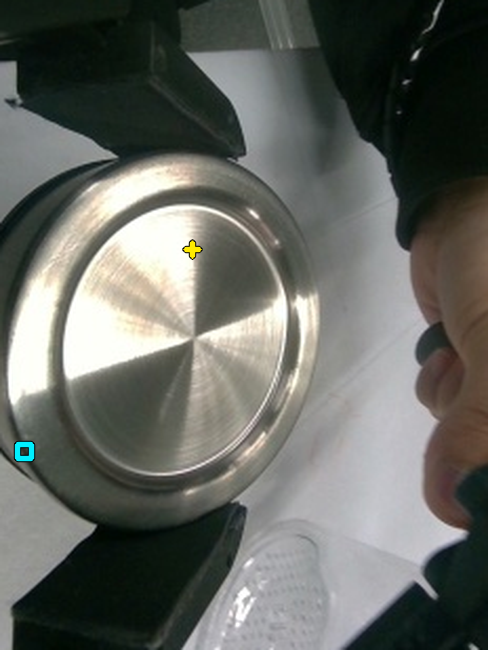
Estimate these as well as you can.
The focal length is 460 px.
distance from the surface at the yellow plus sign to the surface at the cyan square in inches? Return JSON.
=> {"value_in": 1.6}
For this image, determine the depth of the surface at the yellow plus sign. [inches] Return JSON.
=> {"value_in": 3.2}
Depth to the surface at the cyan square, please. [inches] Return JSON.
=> {"value_in": 2.6}
